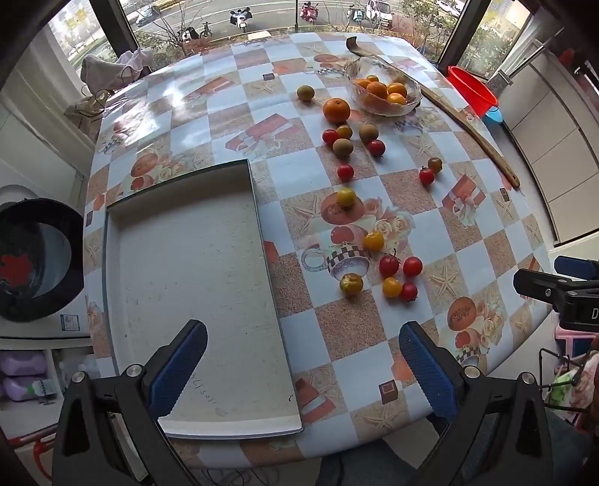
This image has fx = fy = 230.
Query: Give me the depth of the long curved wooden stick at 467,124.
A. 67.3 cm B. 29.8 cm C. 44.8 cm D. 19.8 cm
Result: B
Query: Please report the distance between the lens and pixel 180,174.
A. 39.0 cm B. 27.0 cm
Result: B
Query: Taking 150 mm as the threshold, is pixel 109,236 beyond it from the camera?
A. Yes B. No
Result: A
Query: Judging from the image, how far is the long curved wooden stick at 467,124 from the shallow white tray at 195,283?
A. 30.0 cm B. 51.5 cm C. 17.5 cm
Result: B
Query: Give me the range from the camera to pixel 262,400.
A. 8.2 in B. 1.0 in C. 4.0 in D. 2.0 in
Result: A
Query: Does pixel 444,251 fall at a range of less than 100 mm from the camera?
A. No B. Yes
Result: A
